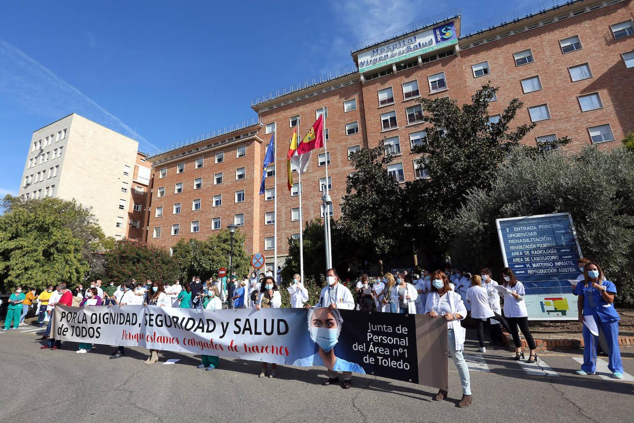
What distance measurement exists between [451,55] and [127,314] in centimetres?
3164

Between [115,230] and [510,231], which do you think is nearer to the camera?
[510,231]

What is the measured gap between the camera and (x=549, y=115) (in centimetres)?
2475

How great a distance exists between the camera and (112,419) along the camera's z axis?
4105 millimetres

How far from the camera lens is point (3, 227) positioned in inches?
720

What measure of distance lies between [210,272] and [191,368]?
72.5ft

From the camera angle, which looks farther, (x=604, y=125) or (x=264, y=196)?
(x=264, y=196)

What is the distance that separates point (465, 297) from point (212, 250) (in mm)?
22496

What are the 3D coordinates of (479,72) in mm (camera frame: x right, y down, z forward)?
(14496, -12398, 27797)

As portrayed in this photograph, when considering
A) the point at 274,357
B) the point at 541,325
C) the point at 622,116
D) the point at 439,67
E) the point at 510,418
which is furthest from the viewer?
the point at 439,67

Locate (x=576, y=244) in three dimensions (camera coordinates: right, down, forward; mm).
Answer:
(7447, 949, 8914)

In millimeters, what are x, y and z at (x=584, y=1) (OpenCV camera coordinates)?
(21797, -17059, 25312)

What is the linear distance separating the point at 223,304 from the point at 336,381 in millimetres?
14406

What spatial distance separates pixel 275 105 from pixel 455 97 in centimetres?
1940

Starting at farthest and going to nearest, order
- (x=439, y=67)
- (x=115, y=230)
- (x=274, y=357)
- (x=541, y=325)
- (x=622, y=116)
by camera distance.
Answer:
(x=115, y=230), (x=439, y=67), (x=622, y=116), (x=541, y=325), (x=274, y=357)

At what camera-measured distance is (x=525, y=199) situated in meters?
11.4

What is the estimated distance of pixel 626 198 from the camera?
10711 millimetres

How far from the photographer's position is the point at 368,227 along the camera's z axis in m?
20.0

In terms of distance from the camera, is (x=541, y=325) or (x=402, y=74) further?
(x=402, y=74)

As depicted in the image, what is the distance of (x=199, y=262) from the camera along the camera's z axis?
27422mm

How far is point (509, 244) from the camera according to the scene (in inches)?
384

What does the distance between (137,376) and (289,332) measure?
3.17m

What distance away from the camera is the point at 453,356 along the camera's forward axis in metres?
4.42
